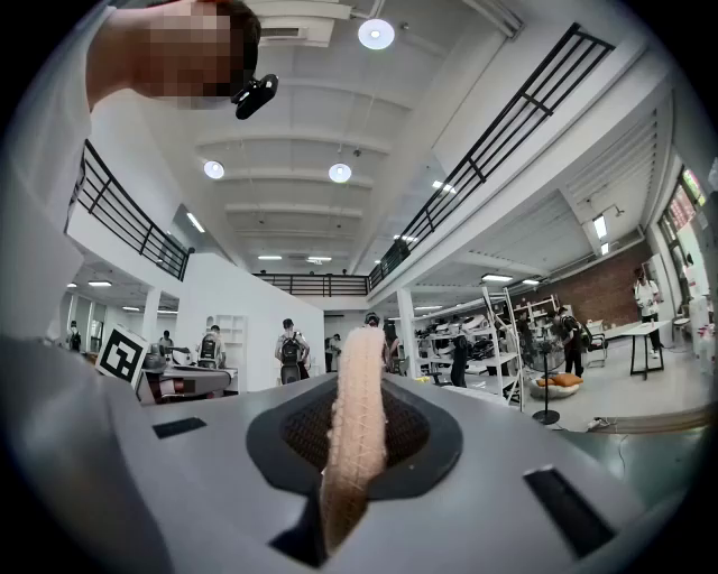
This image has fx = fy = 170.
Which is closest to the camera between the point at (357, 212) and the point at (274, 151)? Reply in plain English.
The closer one is the point at (274, 151).

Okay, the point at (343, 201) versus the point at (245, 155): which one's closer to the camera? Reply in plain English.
I'd say the point at (245, 155).

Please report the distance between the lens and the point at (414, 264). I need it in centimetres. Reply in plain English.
Roughly 336 centimeters.

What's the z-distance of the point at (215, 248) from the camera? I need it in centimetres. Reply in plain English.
About 619 centimeters from the camera.

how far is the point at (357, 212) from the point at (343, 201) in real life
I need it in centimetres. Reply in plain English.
That's roughly 78 centimeters.

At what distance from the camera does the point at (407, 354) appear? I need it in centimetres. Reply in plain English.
355 centimeters from the camera.

